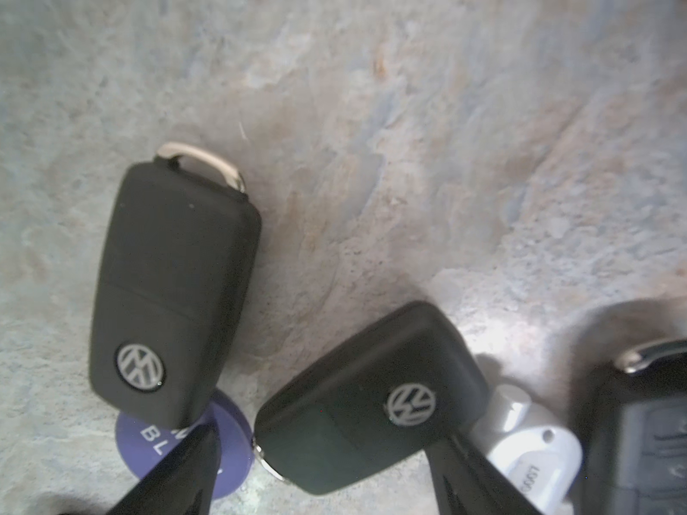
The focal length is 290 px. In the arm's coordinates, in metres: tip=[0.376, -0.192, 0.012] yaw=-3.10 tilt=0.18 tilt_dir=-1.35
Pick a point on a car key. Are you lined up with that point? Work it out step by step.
Car key: pixel (371, 401)
Where the gripper would land: (327, 432)
Error right in the picture ≈ 0.011 m
Error up in the picture ≈ 0.026 m
Picture right, in the arm's axes = (cos(yaw), sin(yaw)) = (cos(-3.10), sin(-3.10)) = (-0.999, -0.042)
Picture up, in the arm's axes = (-sin(yaw), cos(yaw)) = (0.042, -0.999)
Move = error right * picture right + error up * picture up = 0.011 * (-0.999, -0.042) + 0.026 * (0.042, -0.999) = (-0.010, -0.026) m
Target = tip + move = (0.376, -0.192) + (-0.010, -0.026) = (0.366, -0.218) m
Length of the move = sqrt((-0.010)^2 + (-0.026)^2) = 0.028 m
Lined up (within 0.02 m)? 0.028 >= 0.02, so no
